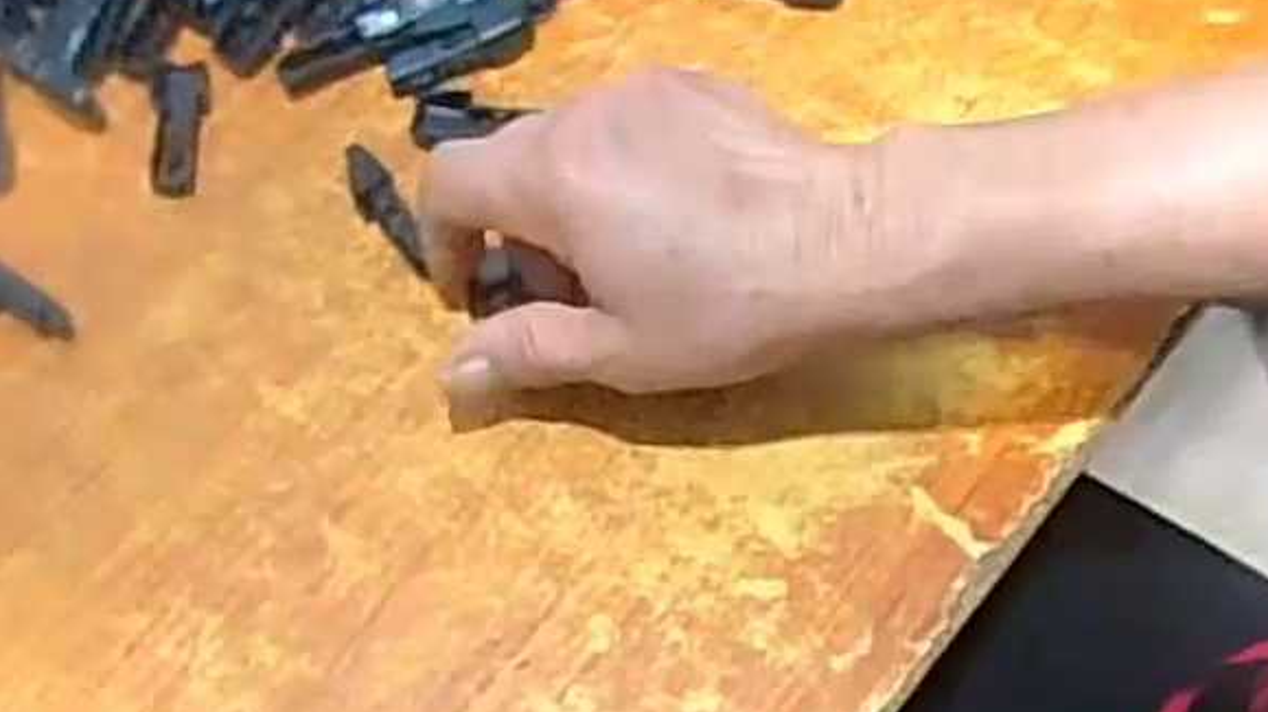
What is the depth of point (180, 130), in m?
0.472
